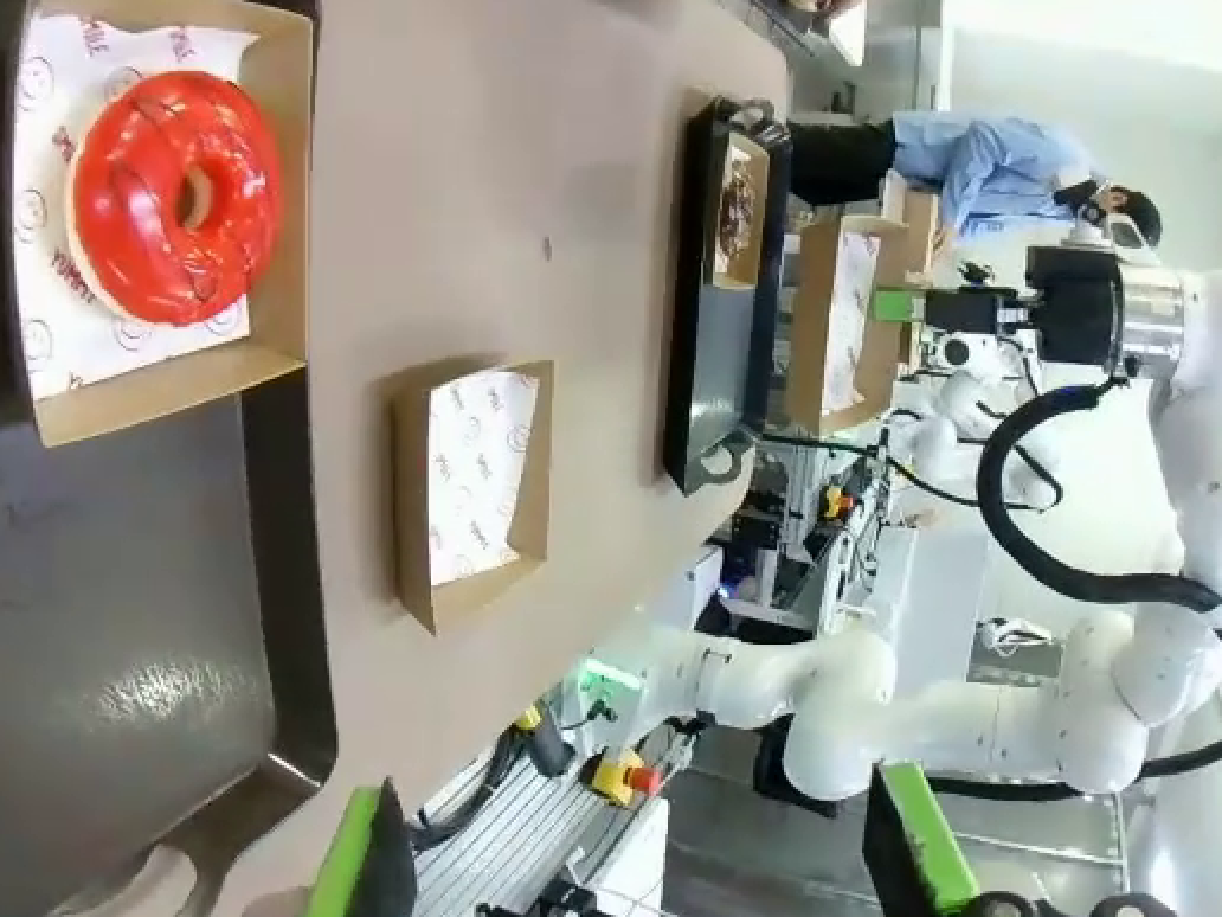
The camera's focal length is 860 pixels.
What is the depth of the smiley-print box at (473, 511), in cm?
54.3
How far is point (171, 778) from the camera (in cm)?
33.5
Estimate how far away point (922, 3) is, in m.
3.502
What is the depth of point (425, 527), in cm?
46.4
